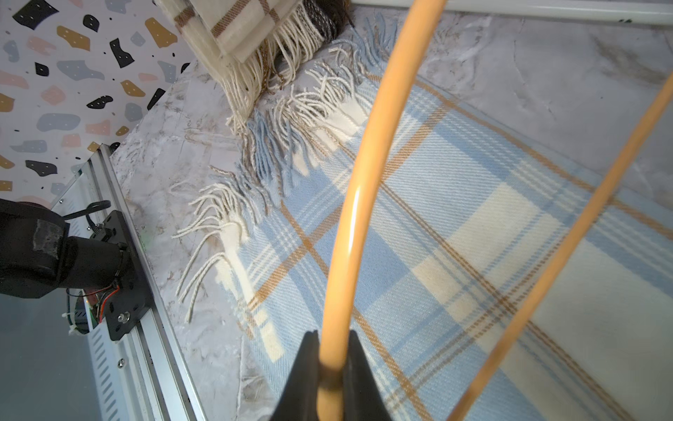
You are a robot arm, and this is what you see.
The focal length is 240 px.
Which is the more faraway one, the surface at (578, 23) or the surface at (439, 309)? the surface at (578, 23)
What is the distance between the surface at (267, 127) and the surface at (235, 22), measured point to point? ~4.6 inches
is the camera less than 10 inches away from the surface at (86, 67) no
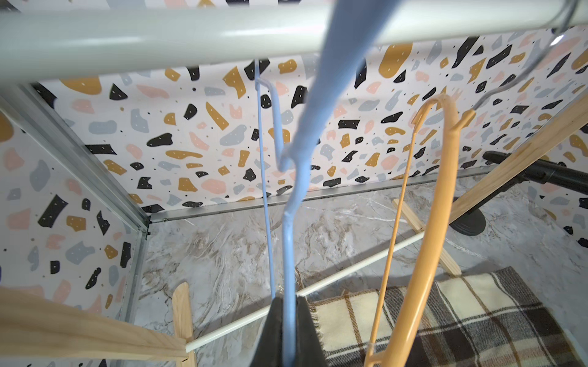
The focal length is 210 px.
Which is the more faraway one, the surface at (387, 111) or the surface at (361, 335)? the surface at (387, 111)
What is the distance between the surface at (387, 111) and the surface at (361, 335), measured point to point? ~16.6 inches
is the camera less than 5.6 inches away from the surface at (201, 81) no
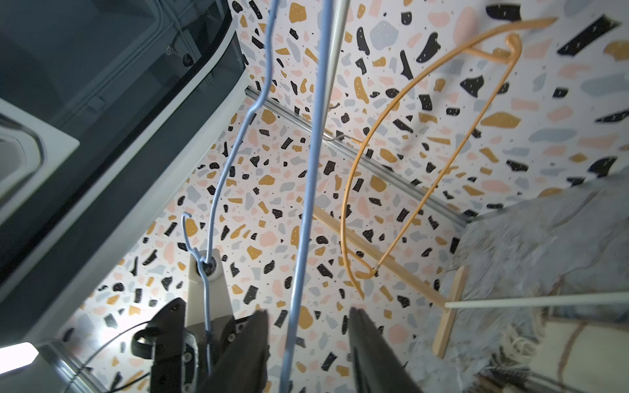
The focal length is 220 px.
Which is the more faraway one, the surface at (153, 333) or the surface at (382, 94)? the surface at (382, 94)
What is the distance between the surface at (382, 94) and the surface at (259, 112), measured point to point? ~20.9 inches
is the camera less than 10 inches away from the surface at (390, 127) no
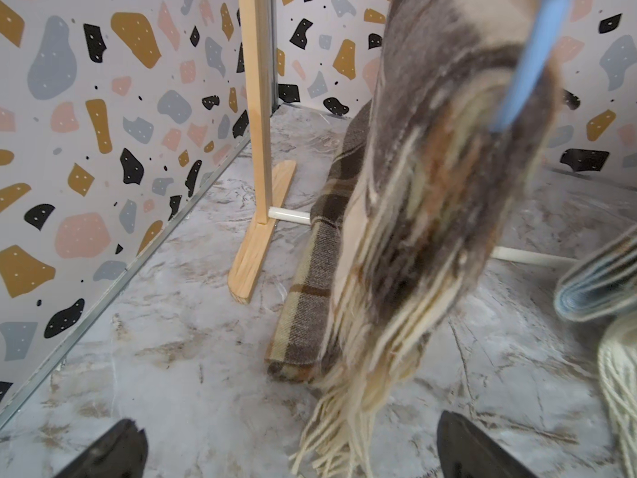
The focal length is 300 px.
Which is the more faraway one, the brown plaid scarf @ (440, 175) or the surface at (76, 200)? the surface at (76, 200)
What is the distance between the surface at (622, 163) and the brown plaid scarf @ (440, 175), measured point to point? ~22.6 inches
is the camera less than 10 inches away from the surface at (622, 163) no
